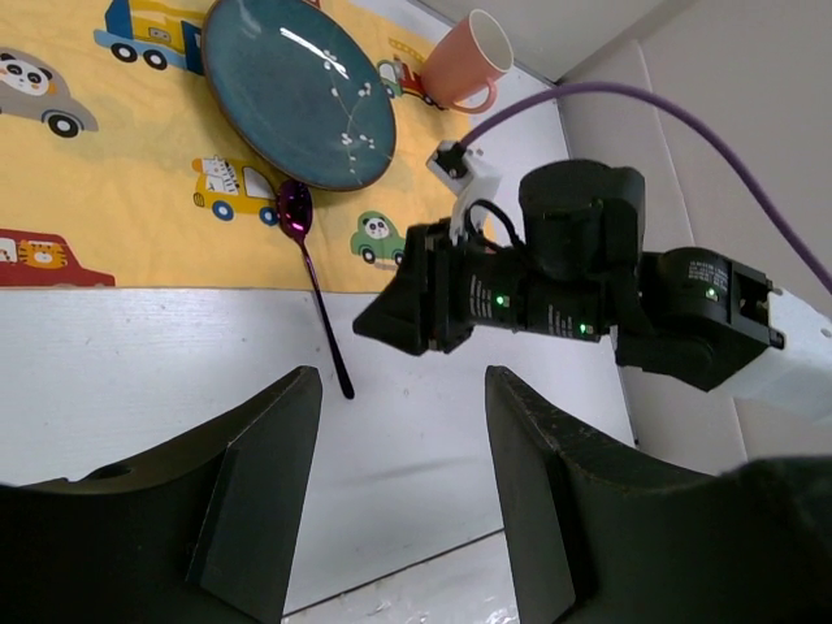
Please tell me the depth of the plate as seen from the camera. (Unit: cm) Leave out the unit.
51.3
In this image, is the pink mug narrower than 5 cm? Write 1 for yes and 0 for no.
0
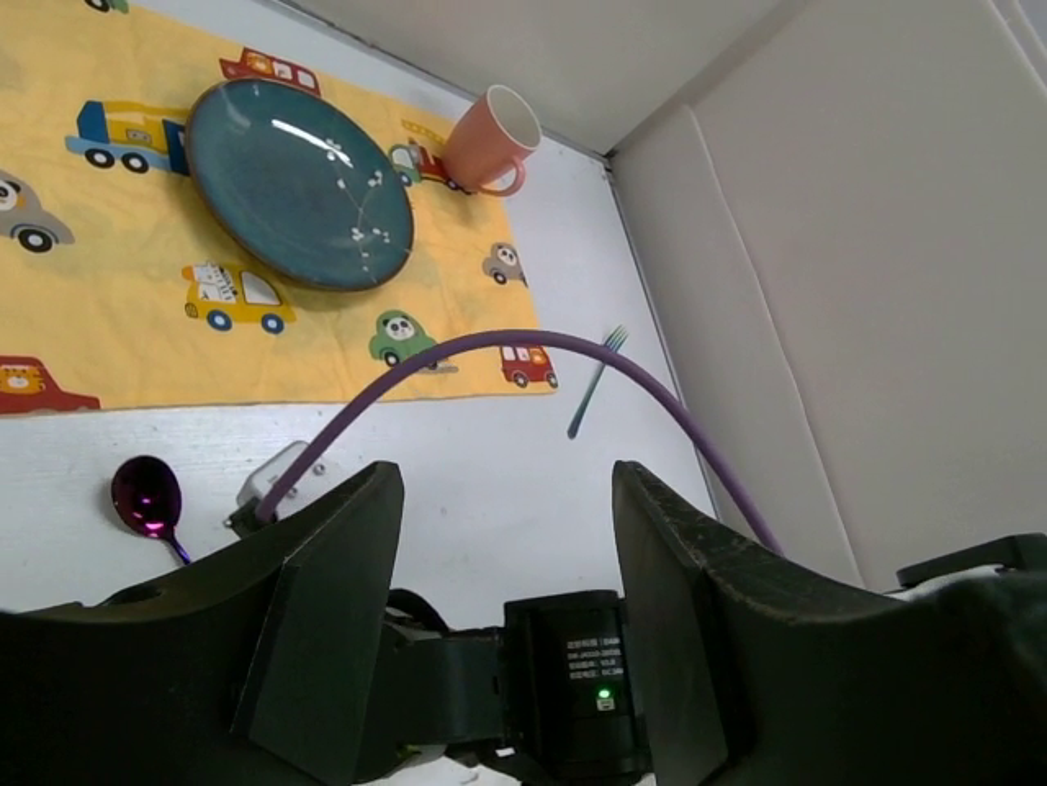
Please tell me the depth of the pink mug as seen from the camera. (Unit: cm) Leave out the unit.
68.9
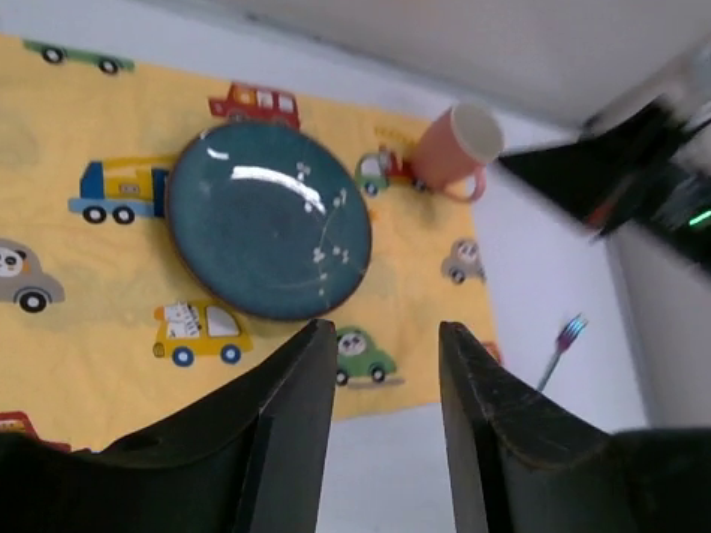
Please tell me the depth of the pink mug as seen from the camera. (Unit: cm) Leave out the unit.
65.5
